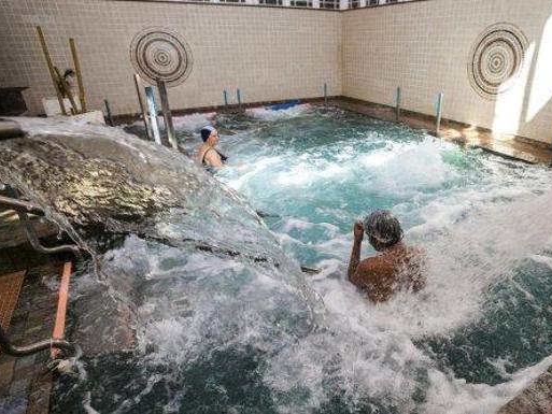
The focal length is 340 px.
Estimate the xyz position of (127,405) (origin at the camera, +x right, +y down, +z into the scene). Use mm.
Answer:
(-1031, 1391, 2482)

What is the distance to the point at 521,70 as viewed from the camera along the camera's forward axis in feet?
24.6

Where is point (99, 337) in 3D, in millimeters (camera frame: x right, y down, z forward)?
(-1443, 1070, 2935)

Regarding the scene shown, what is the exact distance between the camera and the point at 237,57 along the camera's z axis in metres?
12.4

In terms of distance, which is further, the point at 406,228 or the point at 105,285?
the point at 406,228

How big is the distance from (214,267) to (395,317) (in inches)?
82.1

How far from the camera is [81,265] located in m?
3.78

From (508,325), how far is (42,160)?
417cm

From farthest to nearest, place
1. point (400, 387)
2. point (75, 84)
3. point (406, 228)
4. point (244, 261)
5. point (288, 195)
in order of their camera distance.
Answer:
point (75, 84) > point (288, 195) > point (406, 228) > point (244, 261) > point (400, 387)

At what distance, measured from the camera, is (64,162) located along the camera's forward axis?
9.39ft

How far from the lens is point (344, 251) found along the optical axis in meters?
4.64

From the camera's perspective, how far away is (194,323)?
10.6ft

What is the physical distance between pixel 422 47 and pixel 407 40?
0.67 metres

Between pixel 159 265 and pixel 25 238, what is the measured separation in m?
1.34

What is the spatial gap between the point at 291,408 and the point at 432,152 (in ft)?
20.7

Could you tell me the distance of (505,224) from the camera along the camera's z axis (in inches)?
172

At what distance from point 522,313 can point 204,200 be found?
3313mm

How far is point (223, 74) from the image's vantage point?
12.4 metres

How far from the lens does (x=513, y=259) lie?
3.71 m

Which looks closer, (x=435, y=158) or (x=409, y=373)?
(x=409, y=373)

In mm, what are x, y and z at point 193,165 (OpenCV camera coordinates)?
(-882, -452, 3771)

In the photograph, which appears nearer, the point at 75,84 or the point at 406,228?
the point at 406,228

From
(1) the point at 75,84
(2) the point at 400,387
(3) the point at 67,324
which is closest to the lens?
(2) the point at 400,387
